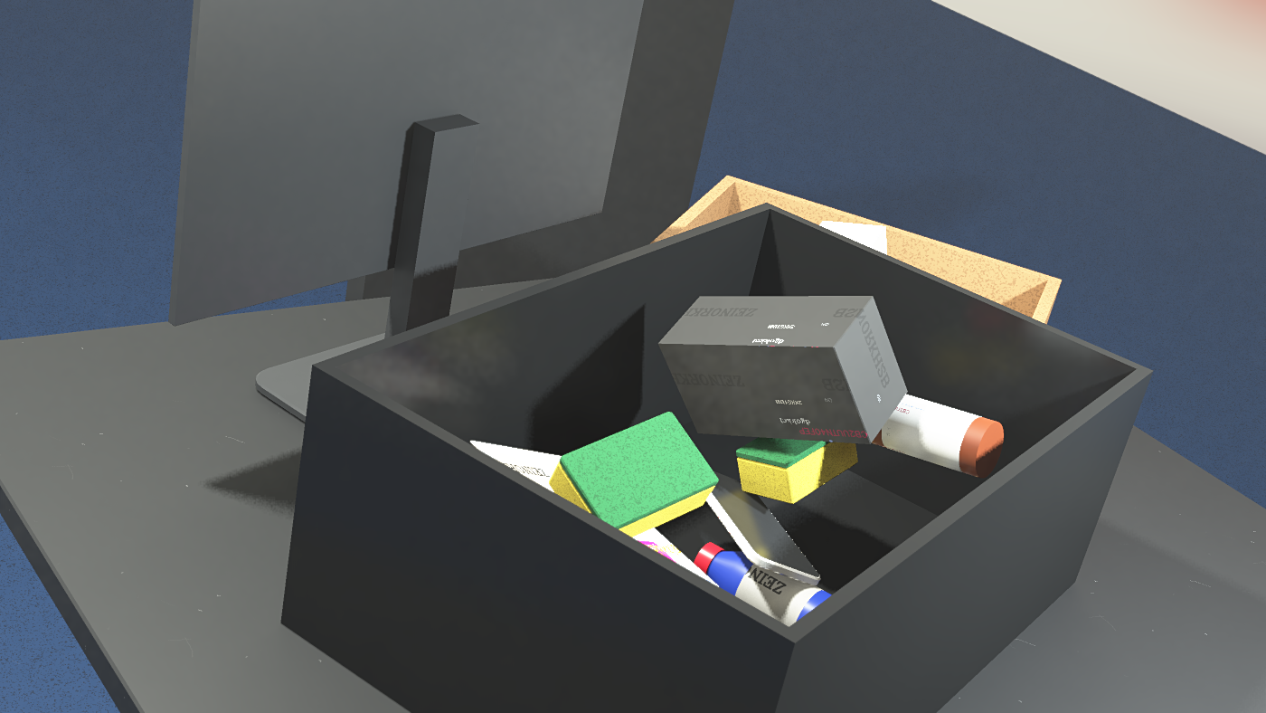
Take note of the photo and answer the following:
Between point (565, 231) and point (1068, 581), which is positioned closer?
point (1068, 581)

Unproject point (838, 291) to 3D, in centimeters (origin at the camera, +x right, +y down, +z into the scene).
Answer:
(19.4, -6.1, 159.5)

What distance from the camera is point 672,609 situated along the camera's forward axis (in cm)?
103.1

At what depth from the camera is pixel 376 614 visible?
3.924ft

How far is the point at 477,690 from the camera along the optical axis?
115.5 centimetres

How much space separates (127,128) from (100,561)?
3.15 m

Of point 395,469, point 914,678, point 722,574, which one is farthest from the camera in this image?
point 722,574

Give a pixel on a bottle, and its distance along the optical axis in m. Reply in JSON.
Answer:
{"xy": [943, 436], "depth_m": 1.368}

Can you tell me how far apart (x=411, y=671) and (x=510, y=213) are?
1.856 feet

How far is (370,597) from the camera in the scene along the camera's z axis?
1.20 meters

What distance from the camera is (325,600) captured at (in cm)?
122.5

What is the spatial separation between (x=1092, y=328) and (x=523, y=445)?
312.2 centimetres

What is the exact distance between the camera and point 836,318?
4.414ft

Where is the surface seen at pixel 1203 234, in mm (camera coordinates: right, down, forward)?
(1728, -369, 5123)

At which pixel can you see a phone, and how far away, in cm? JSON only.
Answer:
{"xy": [759, 531], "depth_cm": 137.4}

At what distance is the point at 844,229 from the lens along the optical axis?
1842mm

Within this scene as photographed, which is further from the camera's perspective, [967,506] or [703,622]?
[967,506]

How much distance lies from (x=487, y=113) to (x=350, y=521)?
19.28 inches

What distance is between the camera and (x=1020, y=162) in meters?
5.42
